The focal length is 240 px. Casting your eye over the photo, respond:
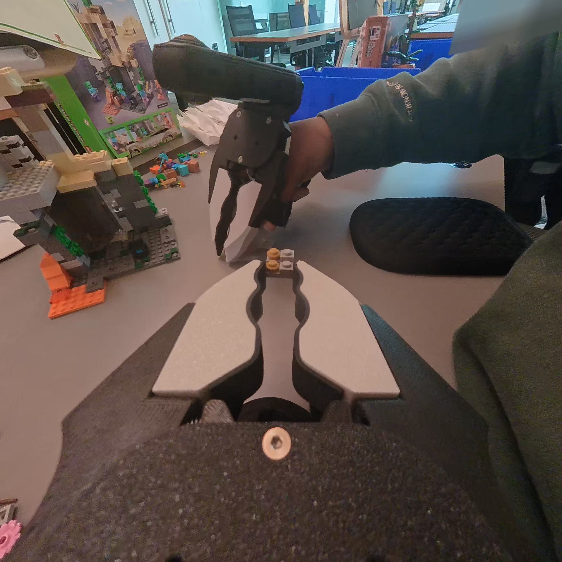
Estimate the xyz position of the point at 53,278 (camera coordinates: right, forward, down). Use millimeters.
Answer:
(-236, 244, -2)

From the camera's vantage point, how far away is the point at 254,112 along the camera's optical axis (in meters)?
0.215

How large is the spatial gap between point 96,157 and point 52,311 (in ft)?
0.525

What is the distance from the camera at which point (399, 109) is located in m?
0.239

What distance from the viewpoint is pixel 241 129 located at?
225 mm

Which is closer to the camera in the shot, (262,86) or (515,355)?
(515,355)

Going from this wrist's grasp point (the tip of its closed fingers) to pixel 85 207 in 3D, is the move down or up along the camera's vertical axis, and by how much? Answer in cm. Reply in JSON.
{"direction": "up", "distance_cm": 7.7}

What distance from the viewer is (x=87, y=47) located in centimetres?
32.2

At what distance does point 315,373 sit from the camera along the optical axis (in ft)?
0.222

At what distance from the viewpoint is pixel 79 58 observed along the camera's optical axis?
0.392 meters

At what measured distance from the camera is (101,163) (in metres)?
0.239

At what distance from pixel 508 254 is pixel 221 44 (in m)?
6.763

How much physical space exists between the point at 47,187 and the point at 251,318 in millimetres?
258

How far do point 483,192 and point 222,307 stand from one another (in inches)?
17.03

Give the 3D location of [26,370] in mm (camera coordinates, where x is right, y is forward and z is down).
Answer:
(-211, 196, 74)

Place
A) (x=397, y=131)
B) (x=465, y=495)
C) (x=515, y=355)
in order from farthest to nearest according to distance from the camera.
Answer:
(x=397, y=131) → (x=515, y=355) → (x=465, y=495)

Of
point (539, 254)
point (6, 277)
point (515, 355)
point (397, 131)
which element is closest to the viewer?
point (515, 355)

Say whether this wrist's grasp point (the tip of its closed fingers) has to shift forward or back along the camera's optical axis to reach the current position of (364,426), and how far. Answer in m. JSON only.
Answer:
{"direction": "back", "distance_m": 0.092}

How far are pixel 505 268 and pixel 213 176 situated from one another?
0.315 metres

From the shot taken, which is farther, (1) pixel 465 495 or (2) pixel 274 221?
(2) pixel 274 221

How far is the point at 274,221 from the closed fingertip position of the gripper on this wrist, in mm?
129

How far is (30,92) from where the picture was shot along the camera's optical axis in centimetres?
20.3

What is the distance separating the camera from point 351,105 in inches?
9.57

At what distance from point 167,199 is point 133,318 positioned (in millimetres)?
229

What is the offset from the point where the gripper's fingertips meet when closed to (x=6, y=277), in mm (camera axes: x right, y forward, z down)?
(-316, 129, 5)

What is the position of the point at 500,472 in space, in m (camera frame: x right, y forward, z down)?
(0.119, 0.128, 0.104)

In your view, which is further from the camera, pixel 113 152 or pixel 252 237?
pixel 113 152
